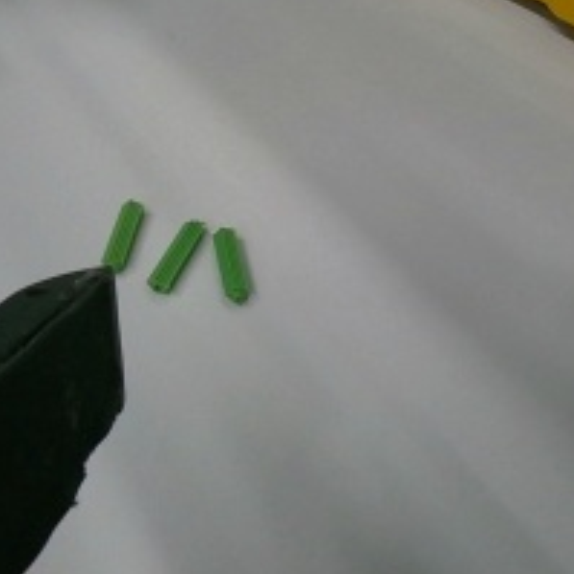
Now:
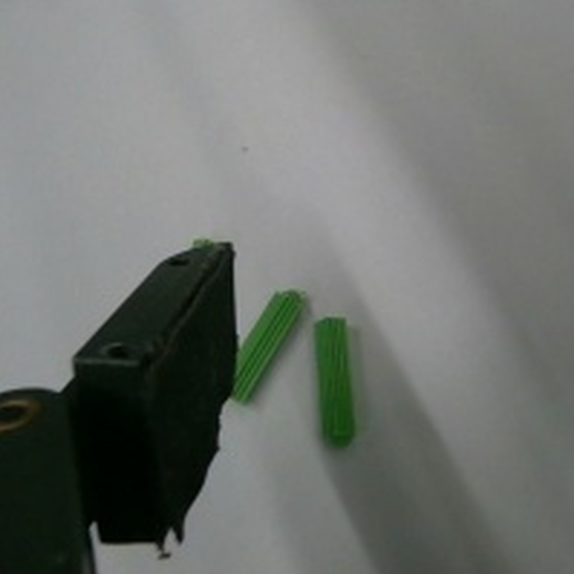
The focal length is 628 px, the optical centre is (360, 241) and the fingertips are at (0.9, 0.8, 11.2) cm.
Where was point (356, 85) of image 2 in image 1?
[232, 110]
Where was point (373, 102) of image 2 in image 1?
[245, 118]
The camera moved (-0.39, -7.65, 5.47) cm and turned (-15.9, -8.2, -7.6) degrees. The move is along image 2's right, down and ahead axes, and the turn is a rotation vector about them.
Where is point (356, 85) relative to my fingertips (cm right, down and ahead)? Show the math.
Same point in image 1: (232, 110)
Lens distortion: small
Without the rotation = (232, 110) rotated by (15.9, 8.2, 7.6) degrees = (347, -96)
Parallax in y = -96 - 85 = -181 px
Pixels from centre = -96 - 241 = -337 px
Depth = (focal length * move down - pixels from centre * move ahead) / parallax = (628 * (-7.65) - (-337) * 5.47) / (-181) = (-4804.2 - (-1843.39)) / (-181) = -2960.81 / (-181) = 16.4 cm
Right of the camera = (x - centre x) * depth / focal length = (356 - 360) * 16.4 / 628 = -0.1 cm
Down from the camera = (y - centre y) * depth / focal length = (85 - 241) * 16.4 / 628 = -4.1 cm
From the fingertips = (right, down, depth) - fingertips = (-0.1, -4.1, 16.4) - (0.9, 0.8, 11.2) = (-1.0, -4.9, 5.2) cm
Between the fingers? no
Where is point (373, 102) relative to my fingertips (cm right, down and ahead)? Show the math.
Same point in image 1: (245, 118)
Lens distortion: small
Without the rotation = (245, 118) rotated by (15.9, 8.2, 7.6) degrees = (360, -85)
Parallax in y = -85 - 102 = -187 px
Pixels from centre = -85 - 241 = -326 px
Depth = (focal length * move down - pixels from centre * move ahead) / parallax = (628 * (-7.65) - (-326) * 5.47) / (-187) = (-4804.2 - (-1783.22)) / (-187) = -3020.98 / (-187) = 16.2 cm
Right of the camera = (x - centre x) * depth / focal length = (373 - 360) * 16.2 / 628 = 0.3 cm
Down from the camera = (y - centre y) * depth / focal length = (102 - 241) * 16.2 / 628 = -3.6 cm
From the fingertips = (right, down, depth) - fingertips = (0.3, -3.6, 16.2) - (0.9, 0.8, 11.2) = (-0.6, -4.4, 5.0) cm
Between the fingers? no
